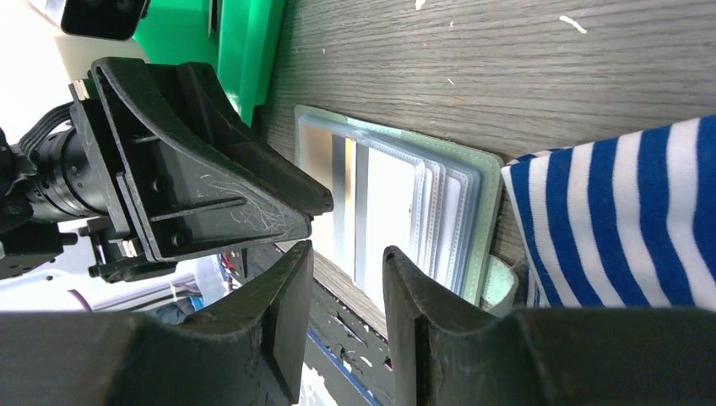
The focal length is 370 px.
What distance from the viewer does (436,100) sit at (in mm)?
157

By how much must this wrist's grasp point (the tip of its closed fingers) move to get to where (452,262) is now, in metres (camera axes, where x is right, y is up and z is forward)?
(0.046, -0.006, 0.009)

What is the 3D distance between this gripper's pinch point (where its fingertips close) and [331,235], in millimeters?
106

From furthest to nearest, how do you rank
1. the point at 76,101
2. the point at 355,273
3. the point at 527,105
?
the point at 355,273 > the point at 76,101 > the point at 527,105

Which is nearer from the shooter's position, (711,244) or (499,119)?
(711,244)

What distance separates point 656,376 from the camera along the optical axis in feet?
0.100

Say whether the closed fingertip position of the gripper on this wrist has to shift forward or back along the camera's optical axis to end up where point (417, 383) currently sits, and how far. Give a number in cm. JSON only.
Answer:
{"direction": "back", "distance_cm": 8.2}

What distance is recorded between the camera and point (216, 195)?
18.1cm

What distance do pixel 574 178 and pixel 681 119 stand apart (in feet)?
0.114

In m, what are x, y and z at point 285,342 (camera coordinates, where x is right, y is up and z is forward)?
(-0.016, -0.032, 0.086)

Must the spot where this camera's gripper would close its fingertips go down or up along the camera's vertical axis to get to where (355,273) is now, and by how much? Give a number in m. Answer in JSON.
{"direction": "down", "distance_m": 0.025}

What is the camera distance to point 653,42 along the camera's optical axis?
9.4 cm

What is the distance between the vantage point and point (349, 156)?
211mm

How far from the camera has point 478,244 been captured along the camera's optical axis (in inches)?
5.93

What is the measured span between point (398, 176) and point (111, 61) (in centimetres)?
14.1

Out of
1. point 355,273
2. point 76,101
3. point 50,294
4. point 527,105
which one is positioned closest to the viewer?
point 527,105

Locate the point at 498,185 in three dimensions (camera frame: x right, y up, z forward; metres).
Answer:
(0.054, 0.008, 0.137)

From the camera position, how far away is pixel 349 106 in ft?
0.688

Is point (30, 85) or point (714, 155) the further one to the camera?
point (30, 85)

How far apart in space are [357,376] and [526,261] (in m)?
0.185

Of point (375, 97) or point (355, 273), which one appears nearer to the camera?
point (375, 97)

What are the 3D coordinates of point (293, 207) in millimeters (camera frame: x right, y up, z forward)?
(-29, 0, 176)

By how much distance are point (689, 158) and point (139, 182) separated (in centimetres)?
19.8

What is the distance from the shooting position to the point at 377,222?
0.203 meters

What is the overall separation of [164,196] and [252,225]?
48 mm

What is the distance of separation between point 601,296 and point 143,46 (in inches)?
13.34

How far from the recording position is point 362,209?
21.3 cm
